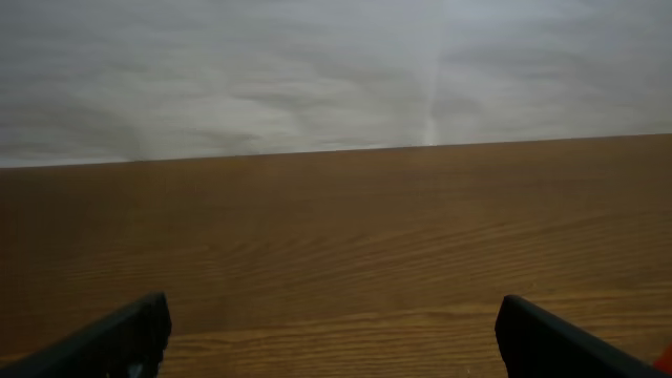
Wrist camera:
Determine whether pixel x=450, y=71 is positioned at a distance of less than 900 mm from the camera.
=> Yep
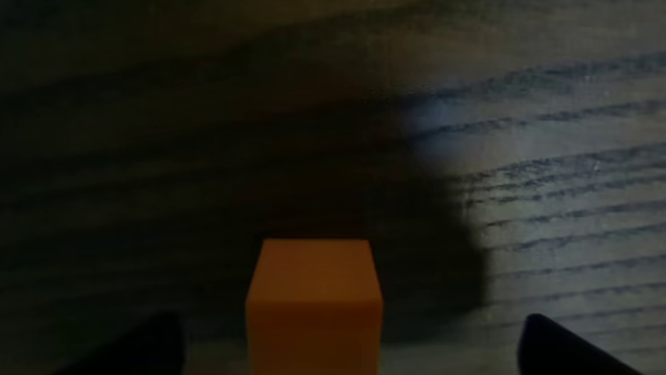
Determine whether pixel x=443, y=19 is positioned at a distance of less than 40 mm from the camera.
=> Nope
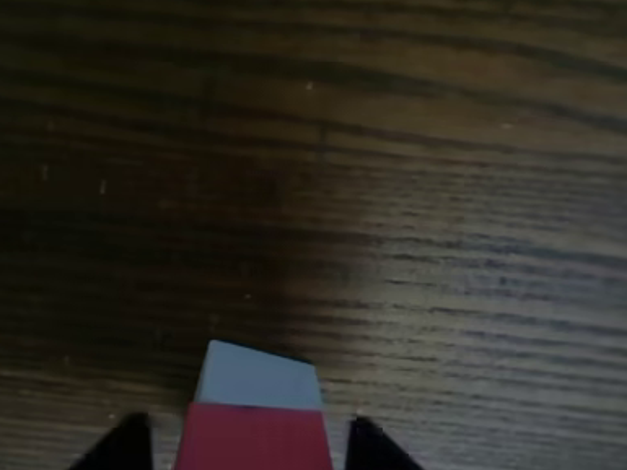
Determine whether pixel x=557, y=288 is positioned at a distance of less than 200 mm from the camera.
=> Yep
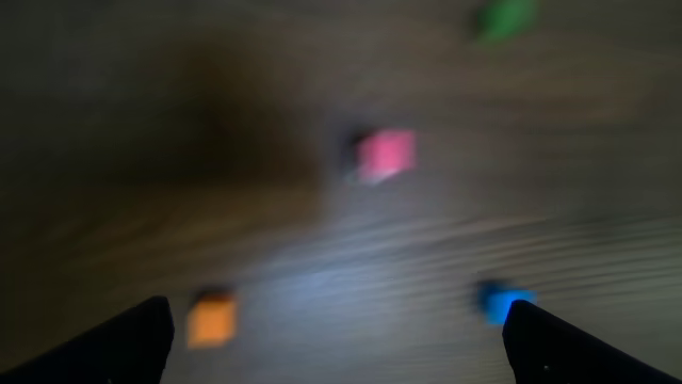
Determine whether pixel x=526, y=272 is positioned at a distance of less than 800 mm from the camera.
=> Yep
